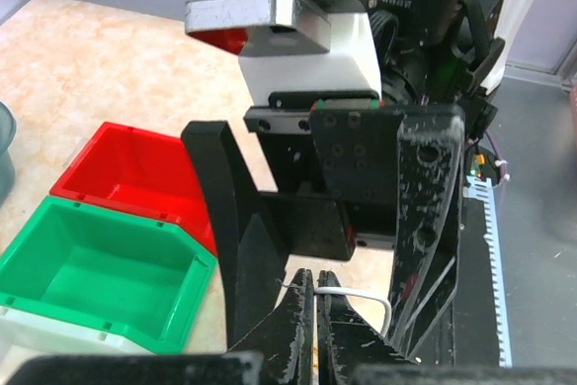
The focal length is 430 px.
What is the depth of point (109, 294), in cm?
46.1
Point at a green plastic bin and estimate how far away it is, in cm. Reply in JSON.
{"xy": [101, 268], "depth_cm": 47.8}
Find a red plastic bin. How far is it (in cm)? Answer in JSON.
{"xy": [129, 174], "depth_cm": 54.7}
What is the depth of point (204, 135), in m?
0.182
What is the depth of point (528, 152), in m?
0.680
